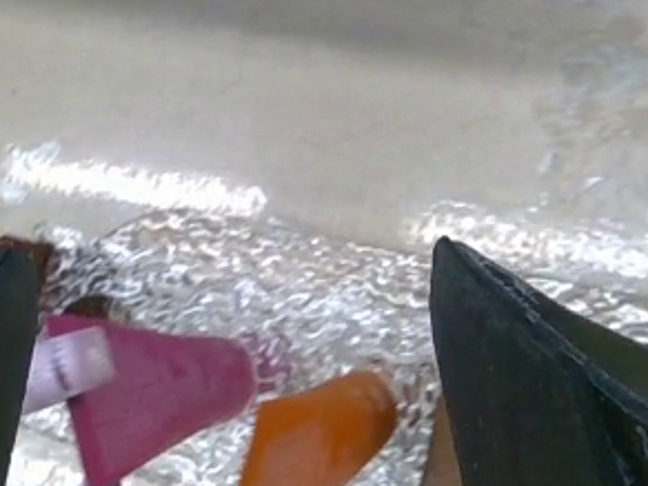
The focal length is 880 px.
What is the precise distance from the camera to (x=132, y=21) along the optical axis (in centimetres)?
40.8

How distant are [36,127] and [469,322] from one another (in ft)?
1.106

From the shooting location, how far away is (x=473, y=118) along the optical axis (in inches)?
14.56

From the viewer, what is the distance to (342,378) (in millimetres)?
331

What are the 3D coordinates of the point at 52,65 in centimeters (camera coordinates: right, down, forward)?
(-13.4, -8.8, 41.6)

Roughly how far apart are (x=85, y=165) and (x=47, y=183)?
0.070 ft

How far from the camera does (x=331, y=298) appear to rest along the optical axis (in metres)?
0.374

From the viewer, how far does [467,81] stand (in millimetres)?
371

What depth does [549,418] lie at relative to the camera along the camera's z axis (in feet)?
0.314

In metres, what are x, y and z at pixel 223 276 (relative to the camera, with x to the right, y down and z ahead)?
(-0.045, 0.014, 0.385)

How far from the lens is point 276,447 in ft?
0.708

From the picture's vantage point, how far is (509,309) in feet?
0.368

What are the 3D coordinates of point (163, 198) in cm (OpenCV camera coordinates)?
(-7.4, -2.0, 39.6)

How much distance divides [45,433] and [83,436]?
19.9cm

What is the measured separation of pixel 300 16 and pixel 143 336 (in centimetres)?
19.4

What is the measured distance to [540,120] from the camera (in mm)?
364

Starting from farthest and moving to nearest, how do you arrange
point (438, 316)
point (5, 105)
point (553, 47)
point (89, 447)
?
point (5, 105), point (553, 47), point (89, 447), point (438, 316)

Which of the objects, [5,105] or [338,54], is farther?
[5,105]

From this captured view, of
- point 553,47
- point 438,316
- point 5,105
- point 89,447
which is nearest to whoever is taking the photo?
point 438,316

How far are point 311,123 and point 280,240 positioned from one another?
53mm

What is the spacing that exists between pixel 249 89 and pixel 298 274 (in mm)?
86

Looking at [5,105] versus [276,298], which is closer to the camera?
[276,298]

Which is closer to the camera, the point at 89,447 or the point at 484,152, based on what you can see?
the point at 89,447
